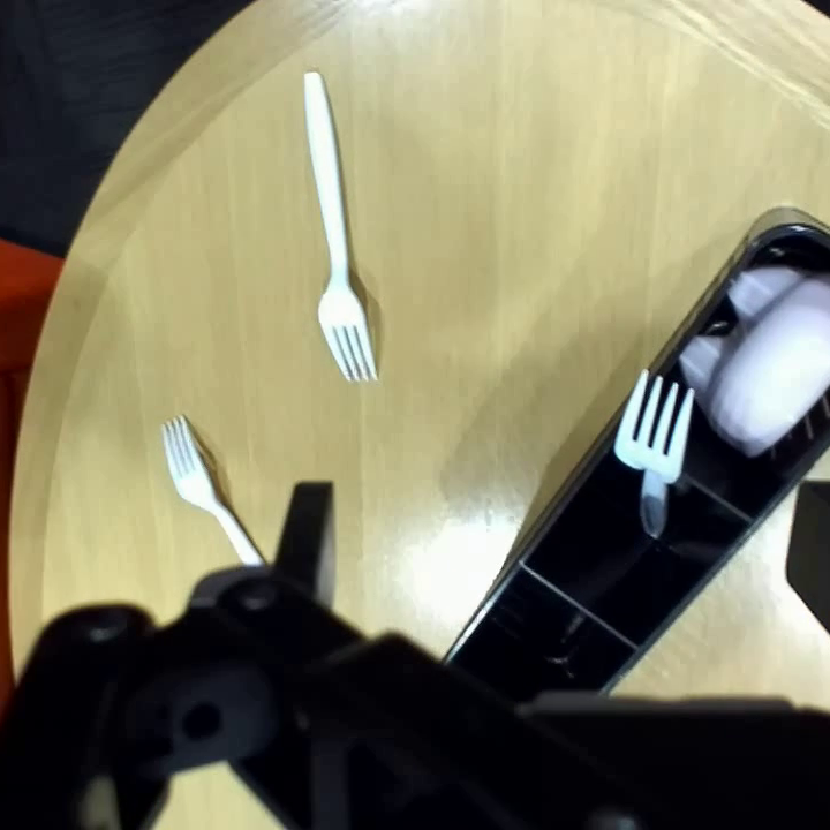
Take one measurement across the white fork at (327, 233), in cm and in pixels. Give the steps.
Real size ≈ 14.6 cm
Opposite edges: (304, 102), (354, 380)
Size in pixels = √((354 - 304)² + (380 - 102)²) = 282 px
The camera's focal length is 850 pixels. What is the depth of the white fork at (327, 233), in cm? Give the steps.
Depth = focal length × real size / size in pixels = 850 × 14.6 / 282 = 44.0 cm
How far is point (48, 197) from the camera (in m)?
1.186
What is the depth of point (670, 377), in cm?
30.2
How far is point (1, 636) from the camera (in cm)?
94.9
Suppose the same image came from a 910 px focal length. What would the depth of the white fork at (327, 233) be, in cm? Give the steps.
Depth = focal length × real size / size in pixels = 910 × 14.6 / 282 = 47.1 cm
